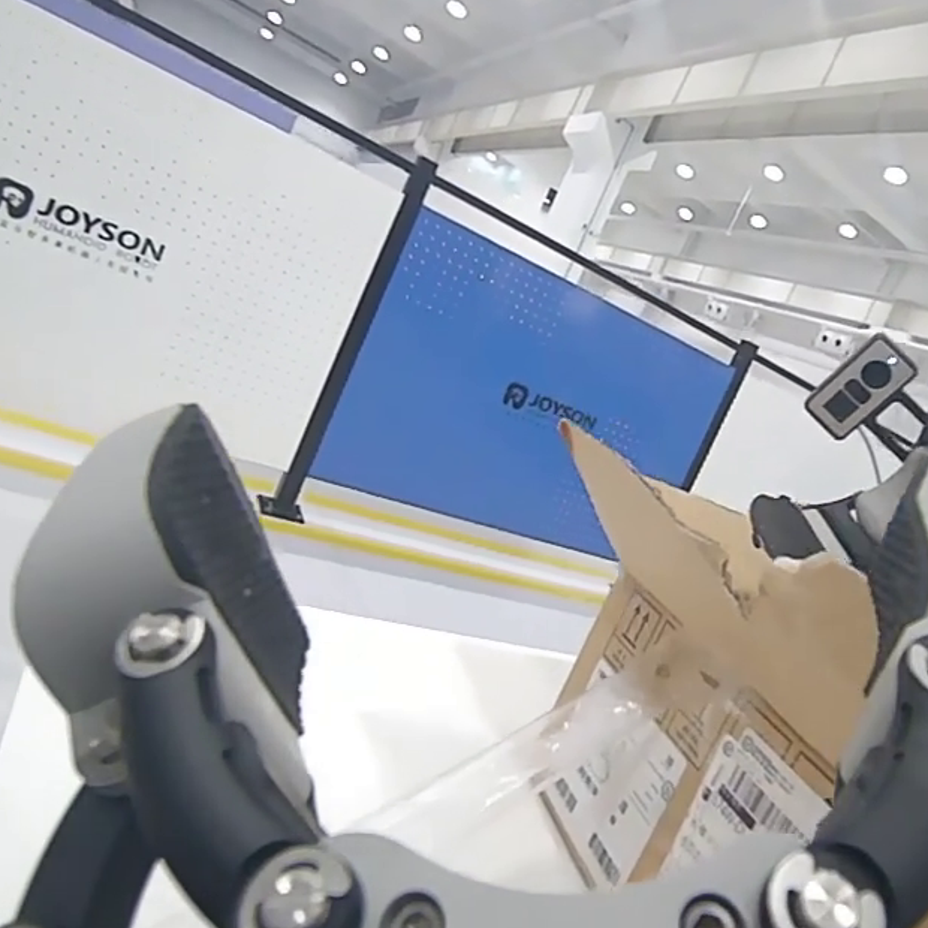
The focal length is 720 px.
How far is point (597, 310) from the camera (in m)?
2.531
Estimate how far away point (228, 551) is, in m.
0.096
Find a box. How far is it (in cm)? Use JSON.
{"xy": [749, 659], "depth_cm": 33.9}
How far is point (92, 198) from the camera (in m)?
1.786
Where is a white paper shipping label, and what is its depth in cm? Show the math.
Pixel: (609, 803)
Opposite edges: (602, 752), (648, 841)
Apparent span = √((648 - 602)² + (841 - 752)²) = 100 px
True span ≈ 5.5 cm
Distance = focal length × true span / apparent span = 720 × 5.5 / 100 = 39.6 cm
